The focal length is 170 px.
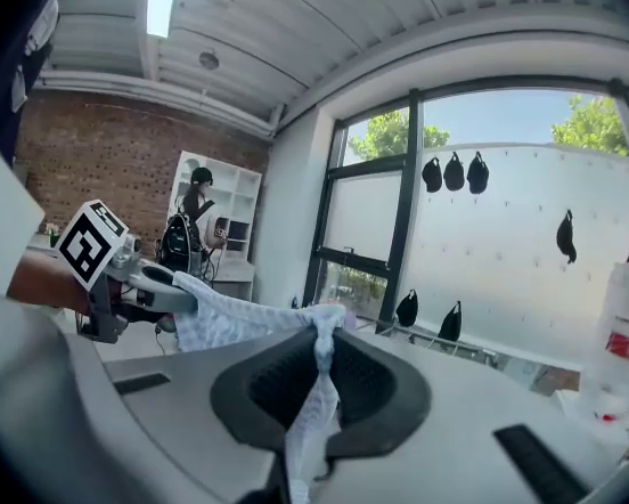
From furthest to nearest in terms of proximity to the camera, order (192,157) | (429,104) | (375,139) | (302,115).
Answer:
(302,115) > (192,157) > (375,139) > (429,104)

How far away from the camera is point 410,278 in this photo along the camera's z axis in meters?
1.10

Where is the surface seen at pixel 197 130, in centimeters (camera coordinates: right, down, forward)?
(-151.9, -152.4, 169.5)

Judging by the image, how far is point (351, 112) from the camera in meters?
1.50

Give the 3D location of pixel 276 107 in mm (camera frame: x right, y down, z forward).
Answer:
(-549, -1946, 1901)

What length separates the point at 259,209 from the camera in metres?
2.49

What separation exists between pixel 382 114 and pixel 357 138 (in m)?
0.35

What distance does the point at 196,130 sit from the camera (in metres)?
1.69

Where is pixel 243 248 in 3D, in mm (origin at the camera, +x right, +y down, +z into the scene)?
(-971, -51, 2274)

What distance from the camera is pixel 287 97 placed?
1.73 m

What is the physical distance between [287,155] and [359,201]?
116.4 cm

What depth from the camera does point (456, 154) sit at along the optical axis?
847 mm

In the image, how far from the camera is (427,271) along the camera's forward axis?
39.82 inches

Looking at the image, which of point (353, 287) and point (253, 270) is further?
point (253, 270)

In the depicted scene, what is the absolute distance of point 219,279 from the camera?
1.72m

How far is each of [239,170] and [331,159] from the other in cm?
113.6

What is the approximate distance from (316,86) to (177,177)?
1.81 metres

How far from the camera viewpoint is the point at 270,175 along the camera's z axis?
2.31 m

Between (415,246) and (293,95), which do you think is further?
(293,95)

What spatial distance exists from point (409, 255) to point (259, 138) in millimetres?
2525

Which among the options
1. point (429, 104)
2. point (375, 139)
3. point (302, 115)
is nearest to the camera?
point (429, 104)

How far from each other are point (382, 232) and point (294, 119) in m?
1.94

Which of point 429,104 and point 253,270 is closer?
point 429,104
